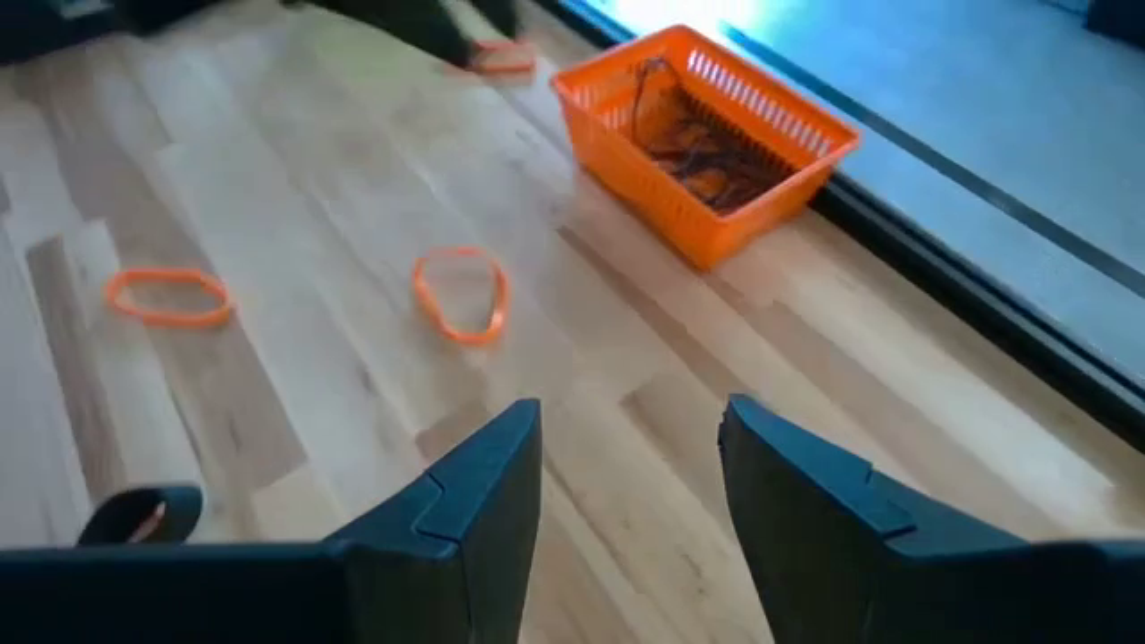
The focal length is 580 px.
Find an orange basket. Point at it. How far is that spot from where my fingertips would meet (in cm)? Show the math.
Where the fingertips would meet: at (640, 420), depth ≈ 10.9 cm
Orange basket: at (614, 90), depth ≈ 37.6 cm
Ahead = object depth − fingertip depth = 37.6 − 10.9 = 26.7 cm
Right of the fingertips ≈ 0.9 cm
Down from the fingertips ≈ -16.8 cm
Total distance = √(ahead² + right² + down²) = √(26.7² + 0.9² + (-16.8)²) = 31.6 cm
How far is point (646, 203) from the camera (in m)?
0.34
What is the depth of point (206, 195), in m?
0.37
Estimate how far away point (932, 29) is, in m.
2.06
